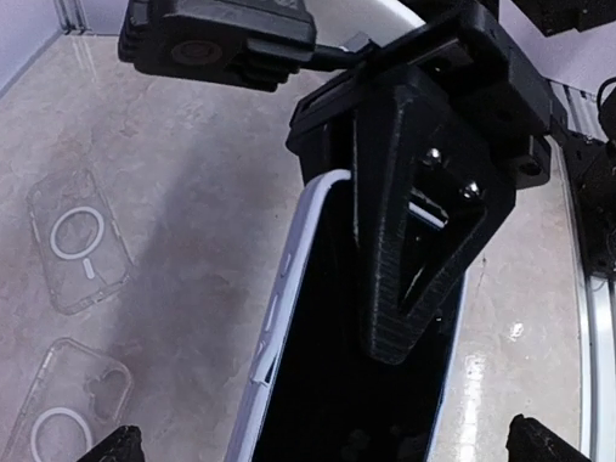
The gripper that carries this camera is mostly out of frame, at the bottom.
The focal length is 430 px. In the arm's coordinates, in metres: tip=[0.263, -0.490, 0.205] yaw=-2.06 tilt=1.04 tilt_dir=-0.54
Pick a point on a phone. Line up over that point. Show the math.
Phone: pixel (328, 448)
Going straight down, the gripper lands at: (320, 458)
Error right in the image ≈ 0.003 m
Error up in the image ≈ 0.004 m
Image right, in the arm's axes = (cos(yaw), sin(yaw)) = (cos(-2.06), sin(-2.06)) = (-0.470, -0.883)
Image up, in the arm's axes = (-sin(yaw), cos(yaw)) = (0.883, -0.470)
Move = error right × image right + error up × image up = 0.003 × (-0.470, -0.883) + 0.004 × (0.883, -0.470) = (0.002, -0.005) m
New position = tip + move = (0.263, -0.490) + (0.002, -0.005) = (0.265, -0.495) m
Distance to move = √(0.002² + (-0.005)²) = 0.005 m
Lined up already (within 0.02 m)? 0.005 < 0.02, so yes
